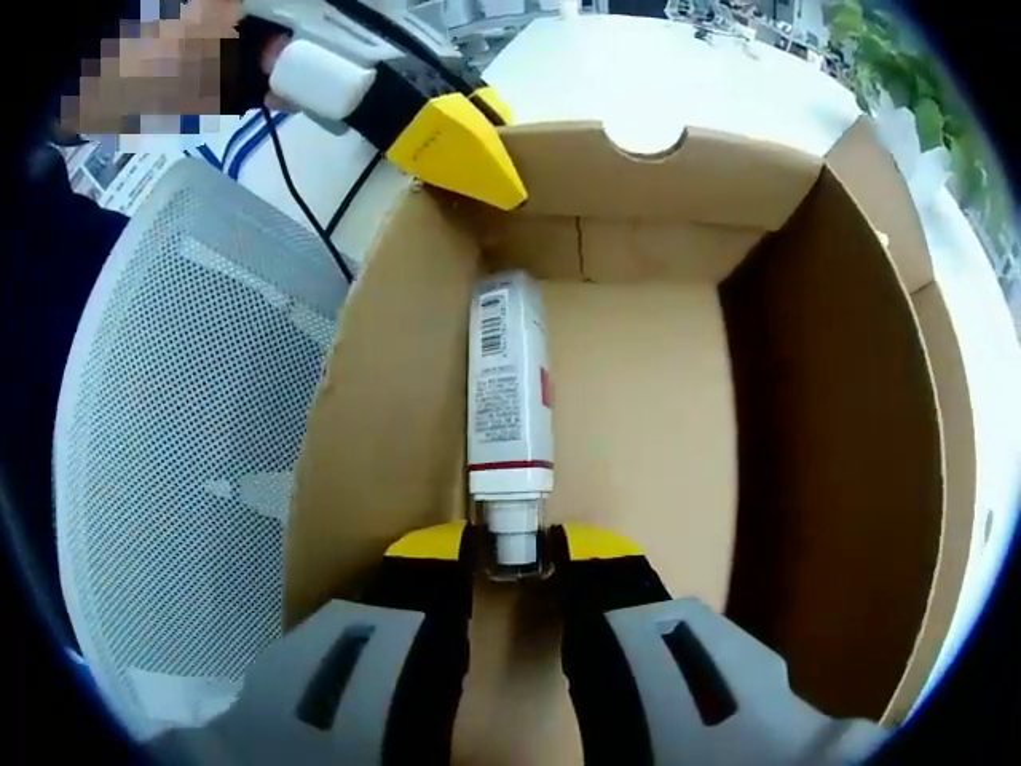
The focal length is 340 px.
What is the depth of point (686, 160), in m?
0.086
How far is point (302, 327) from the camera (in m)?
0.199
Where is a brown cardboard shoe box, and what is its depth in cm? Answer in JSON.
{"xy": [763, 410], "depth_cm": 11.9}
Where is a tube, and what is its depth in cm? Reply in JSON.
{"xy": [508, 358], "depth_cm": 12.1}
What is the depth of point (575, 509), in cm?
12.3
